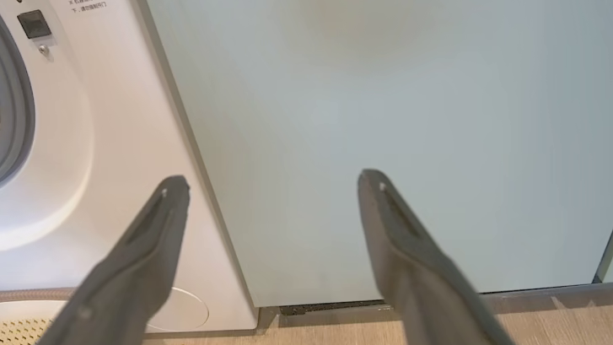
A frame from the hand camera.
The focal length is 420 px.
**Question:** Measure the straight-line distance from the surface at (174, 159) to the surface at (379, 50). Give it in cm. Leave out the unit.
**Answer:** 21.8

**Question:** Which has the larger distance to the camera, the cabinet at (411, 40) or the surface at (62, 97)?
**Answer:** surface at (62, 97)

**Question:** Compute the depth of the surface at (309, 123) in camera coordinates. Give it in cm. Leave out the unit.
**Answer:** 37.1

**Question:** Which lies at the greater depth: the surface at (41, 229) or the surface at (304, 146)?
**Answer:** surface at (41, 229)

